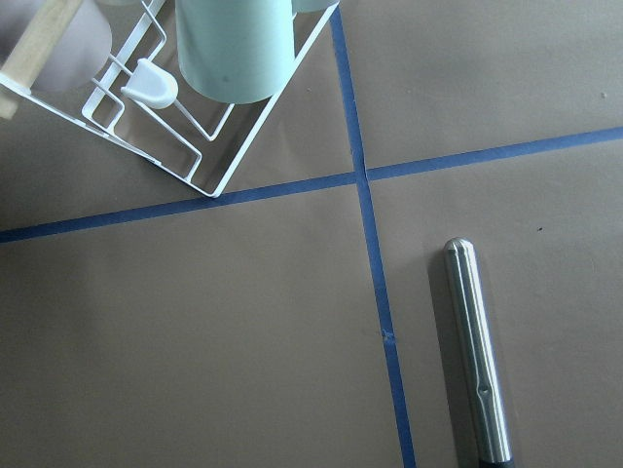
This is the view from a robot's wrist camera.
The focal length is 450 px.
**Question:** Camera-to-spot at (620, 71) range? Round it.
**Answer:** 0.37 meters

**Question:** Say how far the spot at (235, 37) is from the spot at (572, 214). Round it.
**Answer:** 0.29 meters

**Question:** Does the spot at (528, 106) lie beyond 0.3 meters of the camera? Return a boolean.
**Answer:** true

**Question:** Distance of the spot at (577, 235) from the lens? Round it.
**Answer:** 0.36 meters

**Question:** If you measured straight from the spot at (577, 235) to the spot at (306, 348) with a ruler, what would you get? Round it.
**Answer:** 0.24 meters

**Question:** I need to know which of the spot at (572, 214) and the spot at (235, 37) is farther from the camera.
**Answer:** the spot at (572, 214)

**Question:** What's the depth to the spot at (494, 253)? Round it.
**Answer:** 0.37 meters

